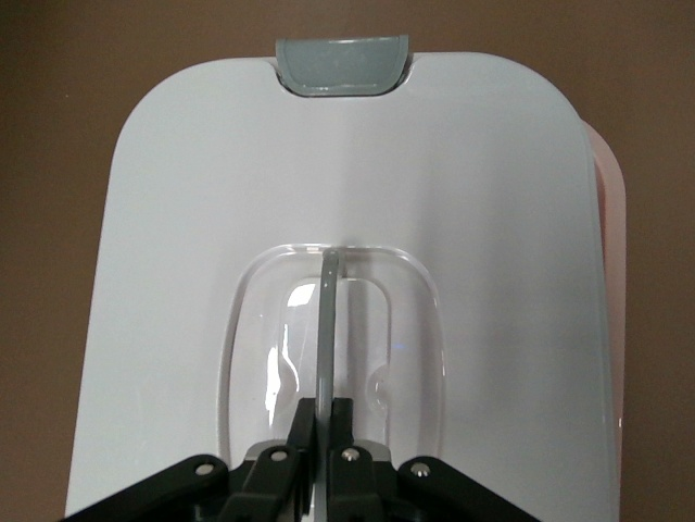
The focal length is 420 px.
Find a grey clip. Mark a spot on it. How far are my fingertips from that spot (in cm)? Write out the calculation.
Where the fingertips would meet: pixel (324, 425), depth ≈ 16.4 cm
Grey clip: pixel (355, 65), depth ≈ 19.7 cm
Ahead = object depth − fingertip depth = 19.7 − 16.4 = 3.3 cm
Right of the fingertips ≈ 1.3 cm
Down from the fingertips ≈ -15.6 cm
Straight-line distance = √(ahead² + right² + down²) = √(3.3² + 1.3² + (-15.6)²) = 16.0 cm
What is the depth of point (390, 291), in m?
0.187
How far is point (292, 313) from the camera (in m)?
0.190
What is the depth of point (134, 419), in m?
0.181
